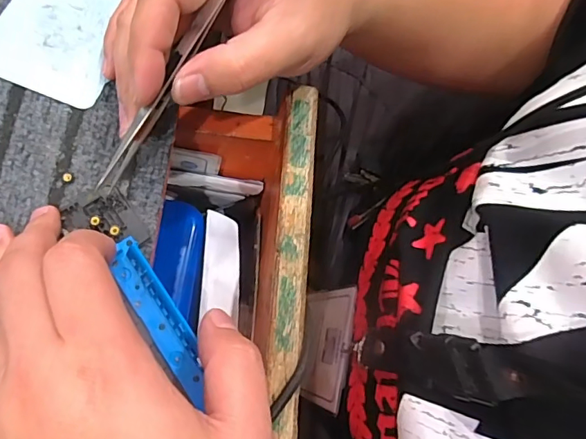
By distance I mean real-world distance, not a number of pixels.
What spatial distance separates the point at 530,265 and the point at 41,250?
23.7 cm

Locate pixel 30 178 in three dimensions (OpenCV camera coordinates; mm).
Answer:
(-141, -22, 238)

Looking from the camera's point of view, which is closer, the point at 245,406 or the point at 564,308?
the point at 245,406

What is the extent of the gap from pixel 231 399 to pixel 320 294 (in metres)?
0.28

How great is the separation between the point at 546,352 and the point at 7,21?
332 mm

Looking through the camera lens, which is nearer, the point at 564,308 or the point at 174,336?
the point at 174,336

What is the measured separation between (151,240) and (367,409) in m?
0.20

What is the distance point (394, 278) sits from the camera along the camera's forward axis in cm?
35.5

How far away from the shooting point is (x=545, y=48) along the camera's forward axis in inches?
13.99

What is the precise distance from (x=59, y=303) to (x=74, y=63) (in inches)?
6.26

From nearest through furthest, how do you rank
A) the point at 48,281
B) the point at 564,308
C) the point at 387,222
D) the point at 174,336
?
the point at 48,281 < the point at 174,336 < the point at 564,308 < the point at 387,222

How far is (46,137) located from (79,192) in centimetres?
3.9

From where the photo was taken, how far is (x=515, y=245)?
0.920 ft

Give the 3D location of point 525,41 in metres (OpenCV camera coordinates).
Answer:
(0.150, -0.119, 0.345)

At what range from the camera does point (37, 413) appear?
0.15 m

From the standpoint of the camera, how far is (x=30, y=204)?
0.770ft

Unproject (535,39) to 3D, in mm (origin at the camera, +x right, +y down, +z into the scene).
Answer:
(157, -121, 347)

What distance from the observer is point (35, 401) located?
0.15 meters

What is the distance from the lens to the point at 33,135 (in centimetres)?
24.4

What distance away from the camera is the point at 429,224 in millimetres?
353

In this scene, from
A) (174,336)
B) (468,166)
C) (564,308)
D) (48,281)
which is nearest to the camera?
(48,281)

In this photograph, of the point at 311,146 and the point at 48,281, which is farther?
the point at 311,146

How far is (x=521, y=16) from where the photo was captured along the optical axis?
0.34 meters
